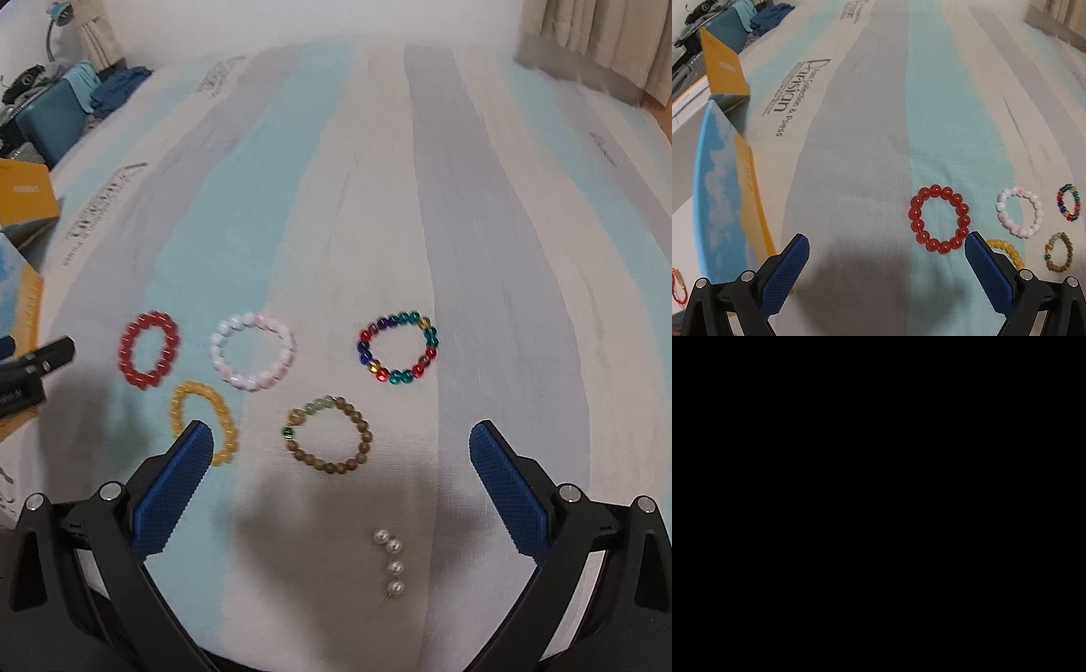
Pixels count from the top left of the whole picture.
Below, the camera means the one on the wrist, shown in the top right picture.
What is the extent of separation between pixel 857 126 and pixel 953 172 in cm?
14.6

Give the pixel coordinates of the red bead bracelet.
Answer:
(939,218)

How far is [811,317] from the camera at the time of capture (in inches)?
5.90

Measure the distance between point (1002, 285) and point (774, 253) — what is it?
0.718 feet

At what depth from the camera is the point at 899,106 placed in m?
0.295

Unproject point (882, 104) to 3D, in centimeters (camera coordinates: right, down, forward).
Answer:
(0.4, -10.3, 30.1)

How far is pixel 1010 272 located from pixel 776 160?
28.6 centimetres

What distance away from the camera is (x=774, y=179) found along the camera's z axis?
23.6cm

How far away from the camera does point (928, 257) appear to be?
180 millimetres

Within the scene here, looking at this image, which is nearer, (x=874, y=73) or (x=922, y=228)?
(x=922, y=228)

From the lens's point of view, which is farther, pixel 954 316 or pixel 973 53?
pixel 973 53

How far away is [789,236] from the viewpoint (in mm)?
196

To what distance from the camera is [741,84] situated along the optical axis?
30.7 cm

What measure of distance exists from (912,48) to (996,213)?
427mm

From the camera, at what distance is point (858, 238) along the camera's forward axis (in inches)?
7.62

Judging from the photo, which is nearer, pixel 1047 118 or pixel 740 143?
pixel 740 143

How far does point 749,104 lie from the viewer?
0.344 m

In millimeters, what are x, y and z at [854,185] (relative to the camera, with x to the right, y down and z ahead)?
(-28, 21, 225)
